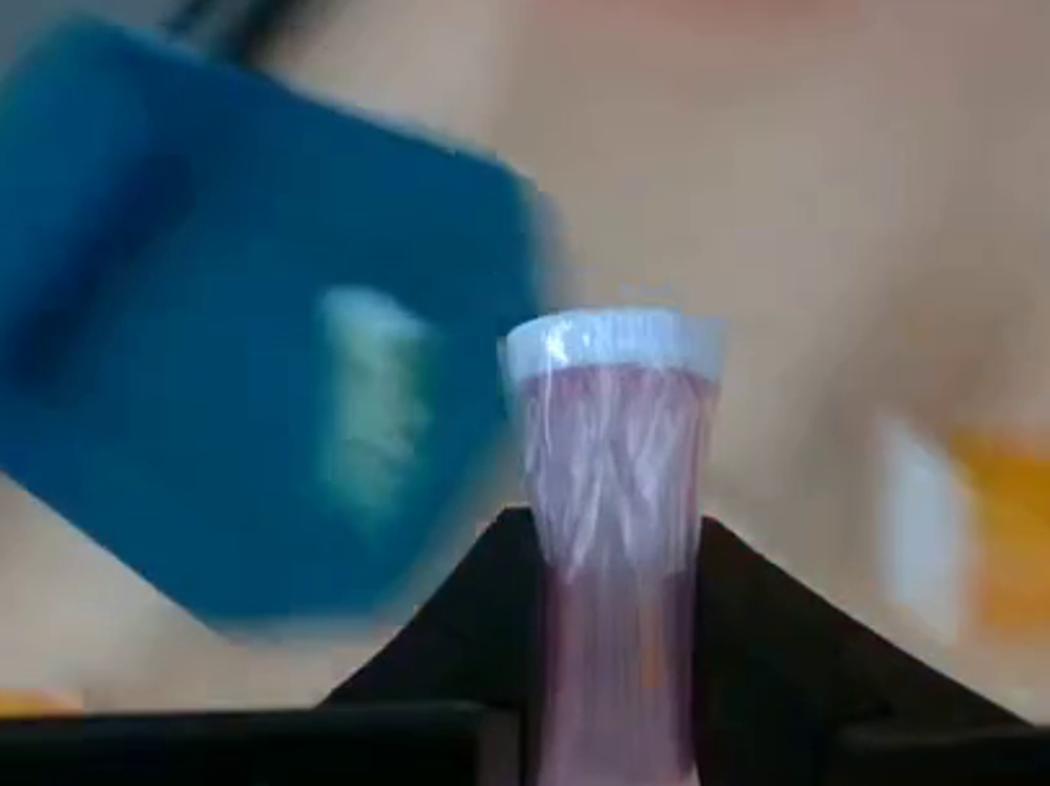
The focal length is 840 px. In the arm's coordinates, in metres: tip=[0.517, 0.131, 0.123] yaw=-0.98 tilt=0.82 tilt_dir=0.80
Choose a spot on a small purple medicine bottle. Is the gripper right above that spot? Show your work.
Small purple medicine bottle: at (616, 564)
Going straight down, the gripper lands at: (622, 562)
Error right in the picture ~ 0.002 m
Error up in the picture ~ -0.006 m
Picture right, in the arm's axes = (cos(yaw), sin(yaw)) = (cos(-0.98), sin(-0.98)) = (0.557, -0.830)
Picture up, in the arm's axes = (-sin(yaw), cos(yaw)) = (0.830, 0.557)
Move = error right * picture right + error up * picture up = 0.002 * (0.557, -0.830) + (-0.006) * (0.830, 0.557) = (-0.004, -0.005) m
Goal = tip + move = (0.517, 0.131) + (-0.004, -0.005) = (0.513, 0.126) m
Distance to move = sqrt((-0.004)**2 + (-0.005)**2) = 0.006 m
Lined up (within 0.02 m)? 0.006 < 0.02, so yes
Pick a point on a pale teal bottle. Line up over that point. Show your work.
Pale teal bottle: at (371, 409)
Going straight down, the gripper lands at: (622, 562)
Error right in the picture ~ -0.089 m
Error up in the picture ~ 0.084 m
Picture right, in the arm's axes = (cos(yaw), sin(yaw)) = (cos(-0.98), sin(-0.98)) = (0.557, -0.830)
Picture up, in the arm's axes = (-sin(yaw), cos(yaw)) = (0.830, 0.557)
Move = error right * picture right + error up * picture up = -0.089 * (0.557, -0.830) + 0.084 * (0.830, 0.557) = (0.020, 0.121) m
Goal = tip + move = (0.517, 0.131) + (0.020, 0.121) = (0.537, 0.252) m
Distance to move = sqrt(0.020**2 + 0.121**2) = 0.123 m
Lined up already (within 0.02 m)? 0.123 >= 0.02, so no
